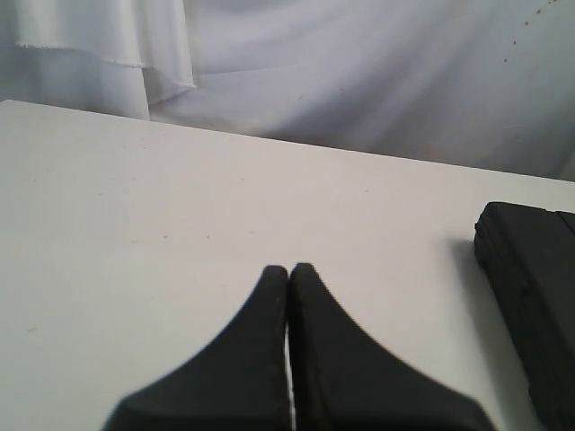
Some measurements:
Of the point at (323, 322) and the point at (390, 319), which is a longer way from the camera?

The point at (390, 319).

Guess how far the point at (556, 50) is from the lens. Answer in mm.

Estimated at 771 millimeters.

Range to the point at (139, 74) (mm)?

Its depth is about 792 millimeters.

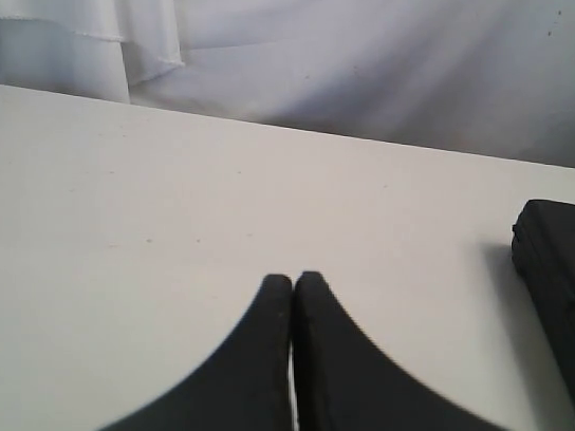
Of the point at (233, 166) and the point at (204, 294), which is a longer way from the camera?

The point at (233, 166).

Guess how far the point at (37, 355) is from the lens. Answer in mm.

Estimated at 343 millimeters.

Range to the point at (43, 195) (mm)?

Its depth is about 499 millimeters.

